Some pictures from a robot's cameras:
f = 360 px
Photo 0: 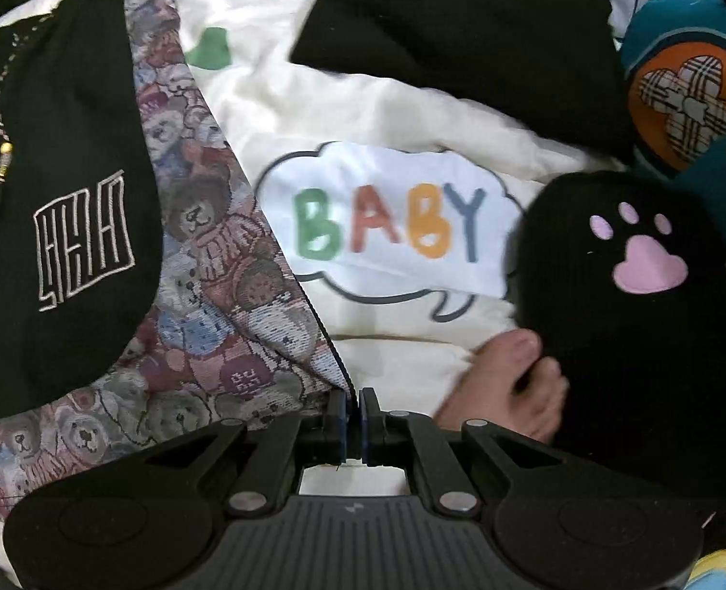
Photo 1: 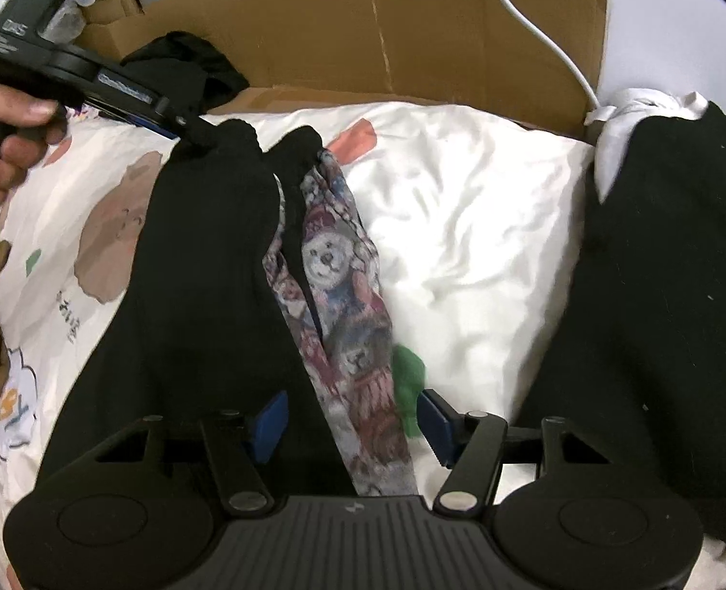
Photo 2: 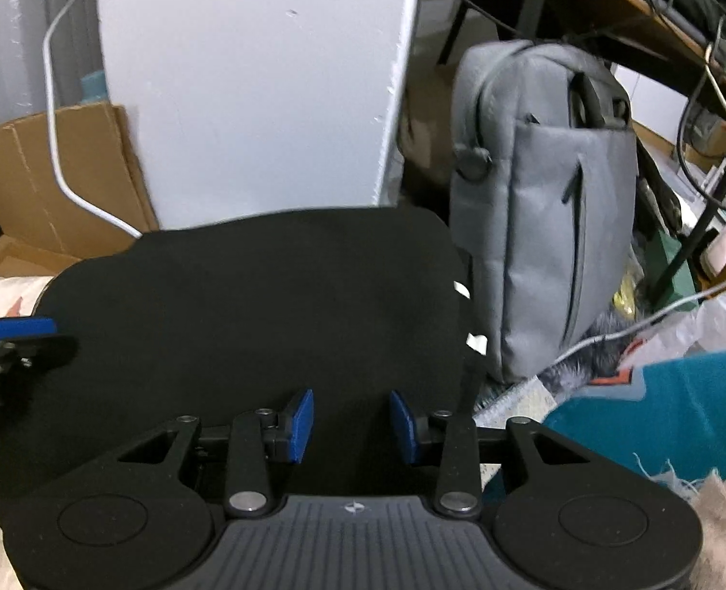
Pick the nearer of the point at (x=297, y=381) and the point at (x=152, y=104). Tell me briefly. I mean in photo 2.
The point at (x=297, y=381) sits closer.
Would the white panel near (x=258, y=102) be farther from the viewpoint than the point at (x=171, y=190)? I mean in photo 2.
Nope.
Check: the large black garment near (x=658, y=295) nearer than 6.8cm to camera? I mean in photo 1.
Nope.
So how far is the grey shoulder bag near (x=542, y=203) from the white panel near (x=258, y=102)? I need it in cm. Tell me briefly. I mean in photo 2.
19.6cm
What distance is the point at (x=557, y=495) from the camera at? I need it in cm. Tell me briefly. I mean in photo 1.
5.2cm from the camera.
